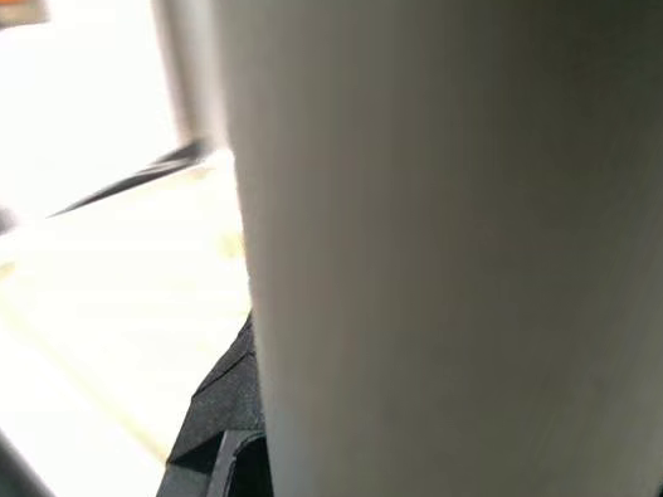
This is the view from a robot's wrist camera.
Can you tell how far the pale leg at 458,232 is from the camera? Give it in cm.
4 centimeters
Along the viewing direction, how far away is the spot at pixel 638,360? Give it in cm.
5 centimeters
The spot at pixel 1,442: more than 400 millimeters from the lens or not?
no
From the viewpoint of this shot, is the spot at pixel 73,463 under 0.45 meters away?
yes
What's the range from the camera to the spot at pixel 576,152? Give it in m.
0.04 meters
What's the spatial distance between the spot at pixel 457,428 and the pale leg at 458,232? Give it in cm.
2 centimeters
